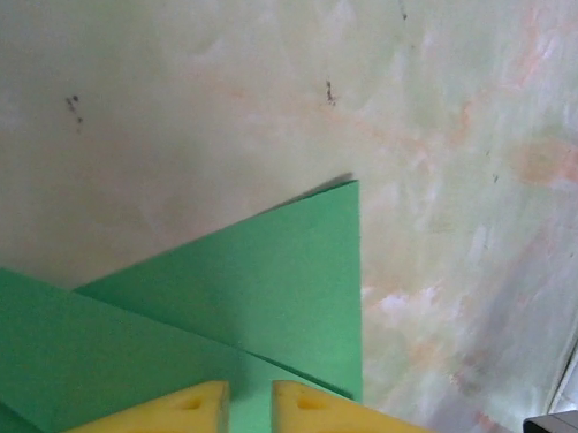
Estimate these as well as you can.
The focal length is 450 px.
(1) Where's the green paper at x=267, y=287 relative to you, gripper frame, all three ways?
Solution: The fingertips will meet the green paper at x=267, y=287 after a gripper-frame move of 4 millimeters to the right, 16 millimeters up and 9 millimeters forward.
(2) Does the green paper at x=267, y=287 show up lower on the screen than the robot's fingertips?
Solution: No.
